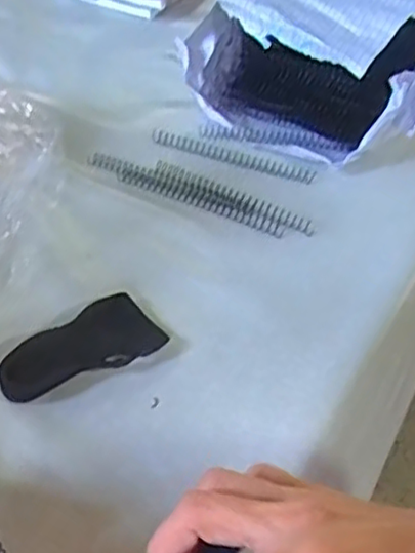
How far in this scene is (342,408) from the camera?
46.4cm

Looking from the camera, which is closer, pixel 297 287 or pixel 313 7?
pixel 297 287

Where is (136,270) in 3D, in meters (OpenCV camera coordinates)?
(-0.057, -0.004, 0.540)

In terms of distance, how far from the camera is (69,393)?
45.0 centimetres

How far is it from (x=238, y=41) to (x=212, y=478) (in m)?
0.522

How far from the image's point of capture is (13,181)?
512mm

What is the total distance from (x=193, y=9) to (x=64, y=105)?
0.228 m

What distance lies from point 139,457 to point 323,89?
414 millimetres

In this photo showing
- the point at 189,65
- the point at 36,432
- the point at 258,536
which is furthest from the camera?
the point at 189,65

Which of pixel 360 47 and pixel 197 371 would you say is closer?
pixel 197 371

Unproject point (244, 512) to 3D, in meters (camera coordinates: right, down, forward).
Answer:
(0.015, 0.091, 0.252)

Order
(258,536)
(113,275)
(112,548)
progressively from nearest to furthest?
1. (258,536)
2. (112,548)
3. (113,275)

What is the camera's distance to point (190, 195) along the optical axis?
613mm

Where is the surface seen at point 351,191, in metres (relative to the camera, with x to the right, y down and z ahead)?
(0.127, -0.073, 0.626)

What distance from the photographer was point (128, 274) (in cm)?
53.6

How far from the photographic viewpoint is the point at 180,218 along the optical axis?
23.39 inches

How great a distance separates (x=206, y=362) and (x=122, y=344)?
62mm

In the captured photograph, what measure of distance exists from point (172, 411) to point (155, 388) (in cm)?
2.3

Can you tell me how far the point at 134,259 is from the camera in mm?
546

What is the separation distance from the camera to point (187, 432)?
1.434 ft

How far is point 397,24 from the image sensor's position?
59.5 centimetres

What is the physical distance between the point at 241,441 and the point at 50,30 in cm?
56.8

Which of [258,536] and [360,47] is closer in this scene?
[258,536]
